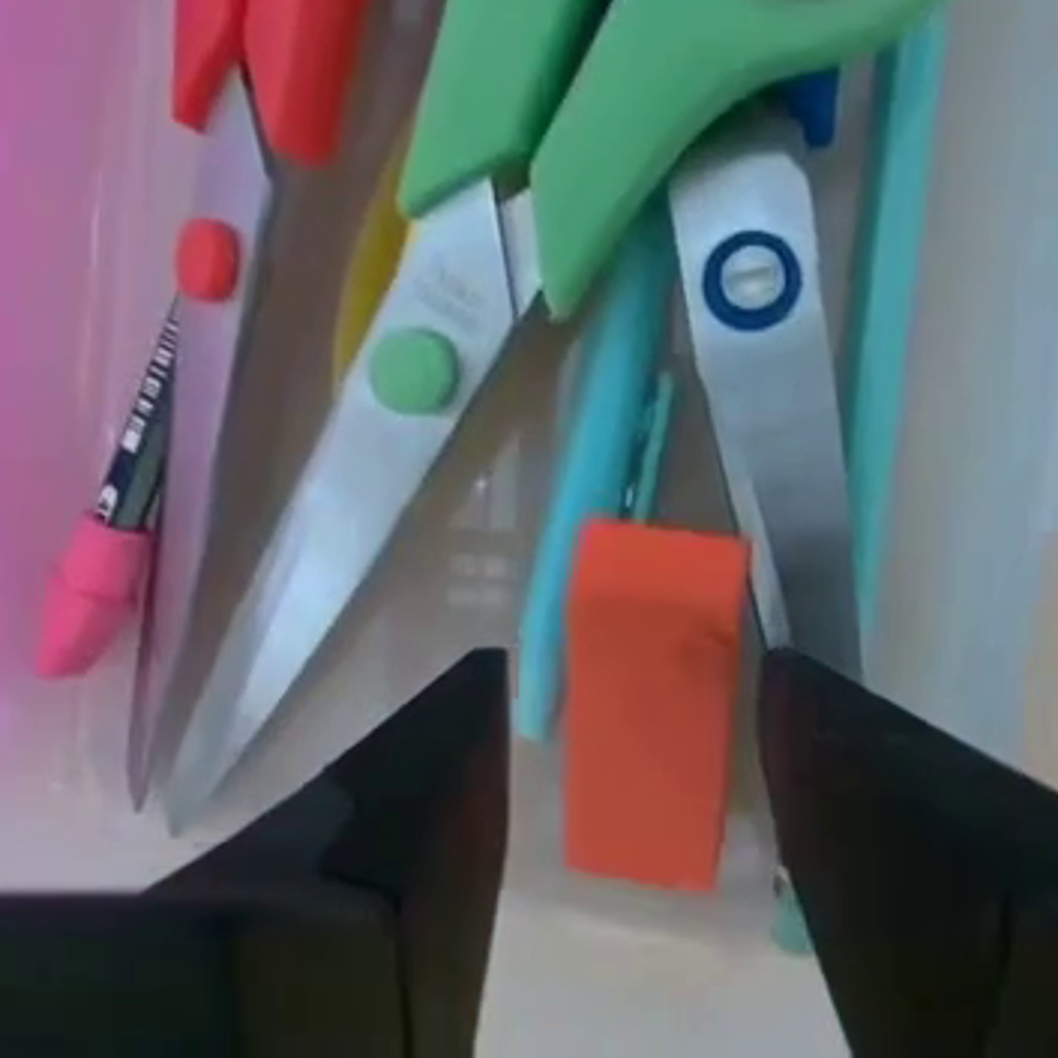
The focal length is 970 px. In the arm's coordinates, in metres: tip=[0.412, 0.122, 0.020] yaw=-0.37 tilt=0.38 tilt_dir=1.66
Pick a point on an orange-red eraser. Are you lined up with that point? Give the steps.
Orange-red eraser: pixel (654, 699)
Where the gripper would land: (643, 688)
Error right in the image ≈ 0.002 m
Error up in the image ≈ -0.002 m
Image right, in the arm's axes = (cos(yaw), sin(yaw)) = (cos(-0.37), sin(-0.37)) = (0.932, -0.362)
Image up, in the arm's axes = (-sin(yaw), cos(yaw)) = (0.362, 0.932)
Move = error right * image right + error up * image up = 0.002 * (0.932, -0.362) + (-0.002) * (0.362, 0.932) = (0.001, -0.003) m
Target = tip + move = (0.412, 0.122) + (0.001, -0.003) = (0.413, 0.119) m
Length of the move = sqrt(0.001^2 + (-0.003)^2) = 0.003 m
Lined up (within 0.02 m)? 0.003 < 0.02, so yes
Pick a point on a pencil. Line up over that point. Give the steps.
Pencil: pixel (121, 490)
Where the gripper would land: (643, 688)
Error right in the image ≈ -0.071 m
Error up in the image ≈ 0.024 m
Image right, in the arm's axes = (cos(yaw), sin(yaw)) = (cos(-0.37), sin(-0.37)) = (0.932, -0.362)
Image up, in the arm's axes = (-sin(yaw), cos(yaw)) = (0.362, 0.932)
Move = error right * image right + error up * image up = -0.071 * (0.932, -0.362) + 0.024 * (0.362, 0.932) = (-0.057, 0.048) m
Target = tip + move = (0.412, 0.122) + (-0.057, 0.048) = (0.355, 0.170) m
Length of the move = sqrt((-0.057)^2 + 0.048^2) = 0.075 m
Already lined up (within 0.02 m)? 0.075 >= 0.02, so no
